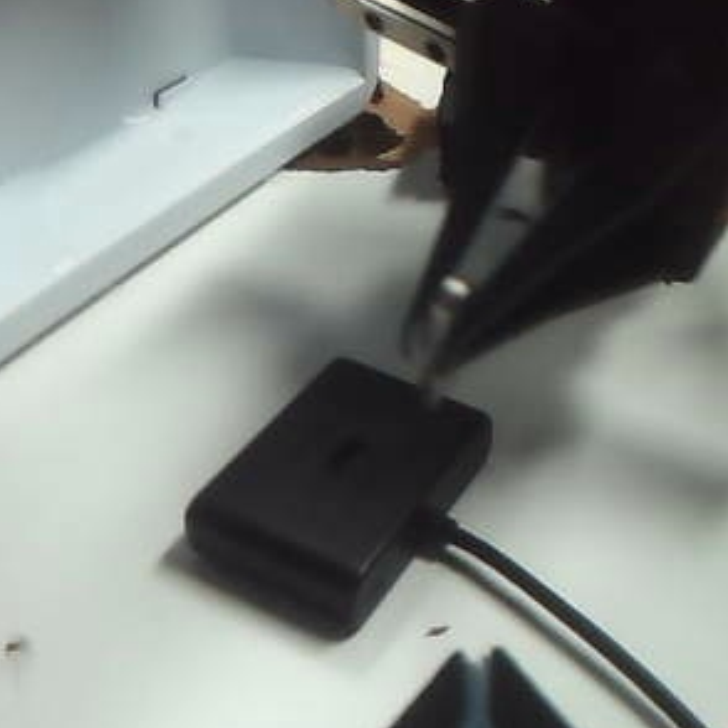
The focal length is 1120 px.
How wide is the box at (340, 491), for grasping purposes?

Around 7.3 centimetres across.

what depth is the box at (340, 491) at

About 28.8 centimetres from the camera.

